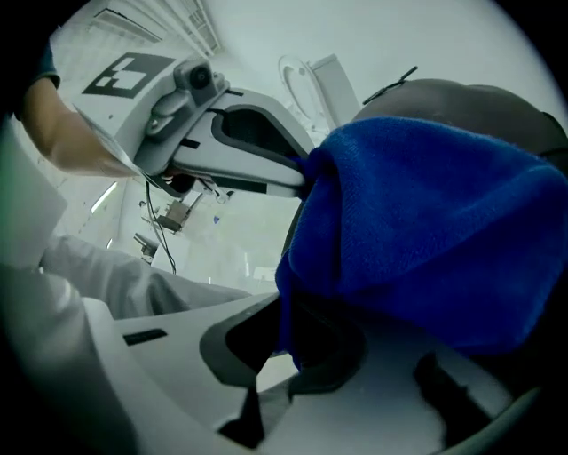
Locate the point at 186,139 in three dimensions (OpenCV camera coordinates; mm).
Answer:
(-65, -57, 66)

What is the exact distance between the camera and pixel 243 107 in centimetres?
8.6

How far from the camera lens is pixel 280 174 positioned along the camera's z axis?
8.1 cm

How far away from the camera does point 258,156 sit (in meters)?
0.07

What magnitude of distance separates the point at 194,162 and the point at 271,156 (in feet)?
0.16

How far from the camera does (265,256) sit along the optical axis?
106.4 centimetres

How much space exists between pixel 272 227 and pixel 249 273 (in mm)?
442

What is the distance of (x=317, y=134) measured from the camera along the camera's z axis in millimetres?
723

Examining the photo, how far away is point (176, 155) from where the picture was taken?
0.07 metres

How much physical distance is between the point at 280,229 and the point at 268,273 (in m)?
0.37

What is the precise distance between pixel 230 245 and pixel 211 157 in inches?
60.95

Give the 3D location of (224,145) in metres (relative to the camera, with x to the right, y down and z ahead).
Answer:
(-0.038, -0.050, 0.069)

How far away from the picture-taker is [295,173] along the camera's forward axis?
8.4cm

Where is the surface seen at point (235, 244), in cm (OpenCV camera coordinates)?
(-55.9, 18.3, 141.3)

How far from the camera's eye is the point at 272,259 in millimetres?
997

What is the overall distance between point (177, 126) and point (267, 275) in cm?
99.6

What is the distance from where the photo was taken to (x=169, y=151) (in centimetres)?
6.3
